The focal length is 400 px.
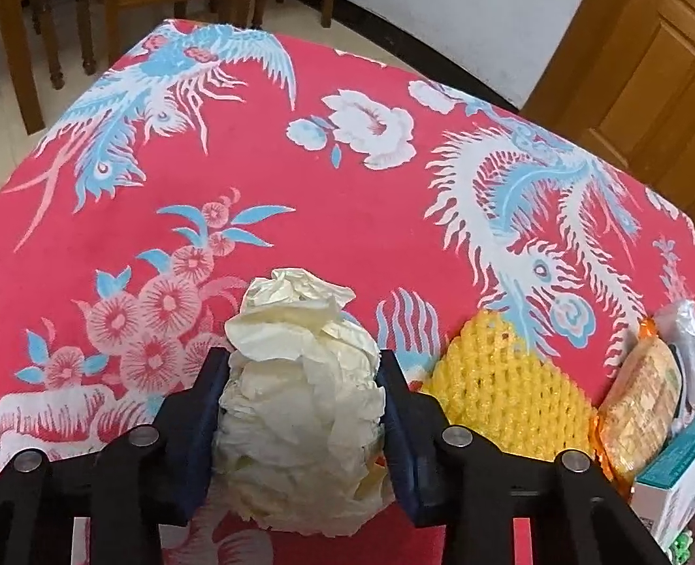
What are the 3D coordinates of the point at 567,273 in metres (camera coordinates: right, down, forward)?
(0.127, -0.003, 0.208)

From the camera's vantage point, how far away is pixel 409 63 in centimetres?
148.6

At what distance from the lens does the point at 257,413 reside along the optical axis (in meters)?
0.089

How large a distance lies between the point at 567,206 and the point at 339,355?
0.730 ft

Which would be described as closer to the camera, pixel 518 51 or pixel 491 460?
pixel 491 460

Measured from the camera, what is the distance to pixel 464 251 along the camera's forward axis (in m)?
0.191

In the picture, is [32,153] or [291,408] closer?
[291,408]

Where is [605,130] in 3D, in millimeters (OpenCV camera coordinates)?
(1008, -550, 1236)

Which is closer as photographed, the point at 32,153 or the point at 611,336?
the point at 32,153

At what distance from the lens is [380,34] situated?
149.2 cm

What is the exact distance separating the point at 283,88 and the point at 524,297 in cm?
18.2

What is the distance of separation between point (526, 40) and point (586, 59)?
226 mm

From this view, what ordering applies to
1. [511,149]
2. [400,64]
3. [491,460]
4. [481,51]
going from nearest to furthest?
[491,460] → [511,149] → [481,51] → [400,64]

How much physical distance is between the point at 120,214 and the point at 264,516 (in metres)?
0.128

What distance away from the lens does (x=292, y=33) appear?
140.9 cm

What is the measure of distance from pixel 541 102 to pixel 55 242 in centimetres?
145.9

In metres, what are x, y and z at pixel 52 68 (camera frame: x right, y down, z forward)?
(-0.908, -0.663, 0.874)

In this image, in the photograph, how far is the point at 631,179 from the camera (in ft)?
1.050

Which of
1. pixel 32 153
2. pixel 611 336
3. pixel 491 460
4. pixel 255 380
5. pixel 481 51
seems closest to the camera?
pixel 491 460

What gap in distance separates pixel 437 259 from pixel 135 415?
14.0cm

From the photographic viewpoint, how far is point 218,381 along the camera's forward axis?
0.320 feet

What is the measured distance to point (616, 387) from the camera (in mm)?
159

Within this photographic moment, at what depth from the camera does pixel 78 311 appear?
4.76 inches
